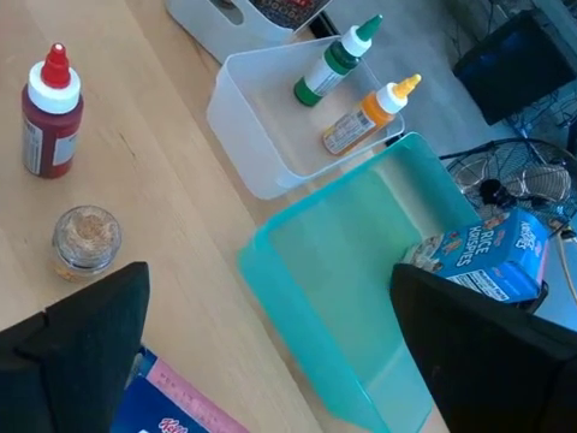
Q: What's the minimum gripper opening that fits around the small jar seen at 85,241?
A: 4 centimeters
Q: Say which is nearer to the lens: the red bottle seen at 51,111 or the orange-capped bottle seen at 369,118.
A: the red bottle
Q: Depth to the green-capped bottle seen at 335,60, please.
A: 40 centimeters
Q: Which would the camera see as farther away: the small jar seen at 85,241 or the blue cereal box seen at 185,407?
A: the small jar
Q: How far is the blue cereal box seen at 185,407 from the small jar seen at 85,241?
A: 12 centimeters
